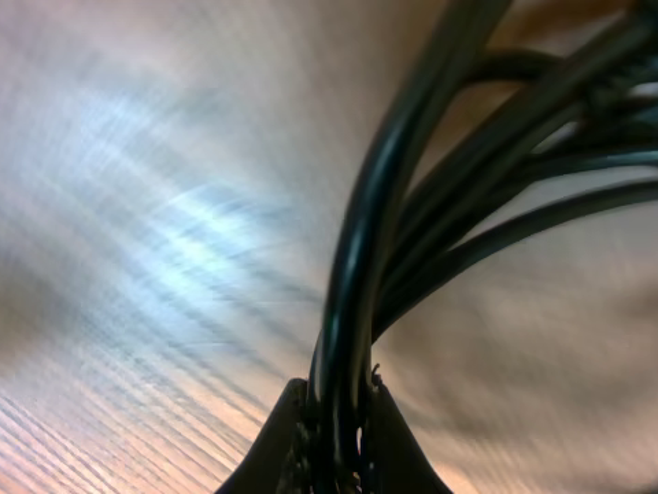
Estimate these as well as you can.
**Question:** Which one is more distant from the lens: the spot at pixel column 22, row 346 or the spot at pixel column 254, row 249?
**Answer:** The spot at pixel column 22, row 346 is further.

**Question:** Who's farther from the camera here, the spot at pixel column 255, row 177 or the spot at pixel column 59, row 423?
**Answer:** Farther: the spot at pixel column 59, row 423

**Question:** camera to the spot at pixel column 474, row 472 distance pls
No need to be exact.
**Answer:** 15 centimeters, roughly.

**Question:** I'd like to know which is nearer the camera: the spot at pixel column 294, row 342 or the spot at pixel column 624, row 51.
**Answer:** It's the spot at pixel column 624, row 51.

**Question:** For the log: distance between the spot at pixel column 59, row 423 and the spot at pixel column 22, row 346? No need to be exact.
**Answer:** My estimate is 3 centimeters.

